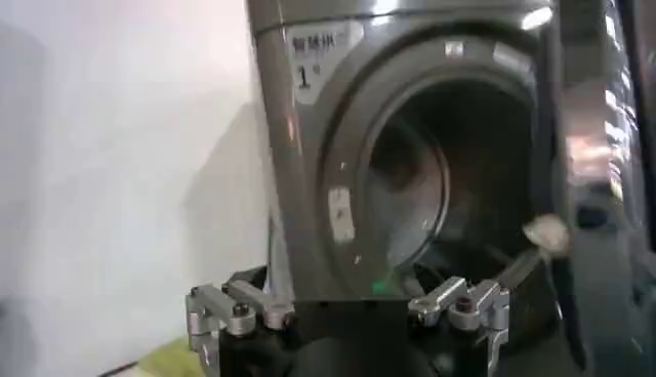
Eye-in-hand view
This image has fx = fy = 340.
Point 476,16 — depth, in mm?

573 mm

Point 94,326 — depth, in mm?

1106 mm

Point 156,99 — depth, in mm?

1164 mm

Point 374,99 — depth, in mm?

543 mm

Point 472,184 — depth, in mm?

1061 mm

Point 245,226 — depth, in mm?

1238 mm

